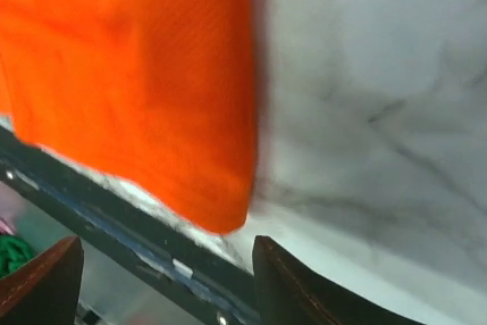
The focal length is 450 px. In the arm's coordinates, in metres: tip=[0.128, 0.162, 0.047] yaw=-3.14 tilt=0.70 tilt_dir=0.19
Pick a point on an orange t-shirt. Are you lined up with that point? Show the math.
Orange t-shirt: pixel (97, 26)
Spot straight below the gripper: (207, 201)
Error right in the image ≈ -0.047 m
Error up in the image ≈ 0.049 m
Image right, in the arm's axes = (cos(yaw), sin(yaw)) = (cos(-3.14), sin(-3.14)) = (-1.000, -0.002)
Image up, in the arm's axes = (-sin(yaw), cos(yaw)) = (0.002, -1.000)
Move = error right * image right + error up * image up = -0.047 * (-1.000, -0.002) + 0.049 * (0.002, -1.000) = (0.047, -0.049) m
Target = tip + move = (0.128, 0.162) + (0.047, -0.049) = (0.175, 0.113) m
Length of the move = sqrt(0.047^2 + (-0.049)^2) = 0.068 m
Lined up (within 0.02 m)? 0.068 >= 0.02, so no
